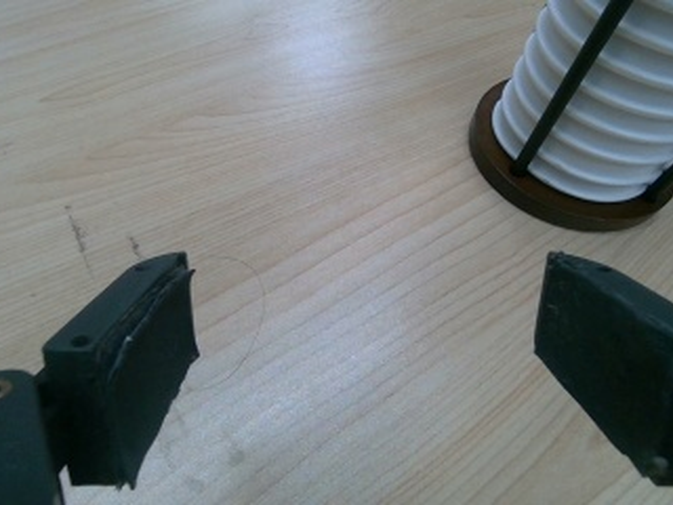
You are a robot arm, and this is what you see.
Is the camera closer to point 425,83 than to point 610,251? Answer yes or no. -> No.
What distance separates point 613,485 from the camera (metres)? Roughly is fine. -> 0.17 metres.
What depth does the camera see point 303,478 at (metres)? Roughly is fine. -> 0.16 metres.
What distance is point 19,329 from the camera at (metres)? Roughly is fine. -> 0.18 metres.
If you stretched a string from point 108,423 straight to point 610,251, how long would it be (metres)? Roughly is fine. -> 0.23 metres.
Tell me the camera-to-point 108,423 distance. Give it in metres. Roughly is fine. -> 0.06 metres.
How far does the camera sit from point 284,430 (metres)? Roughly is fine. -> 0.17 metres.
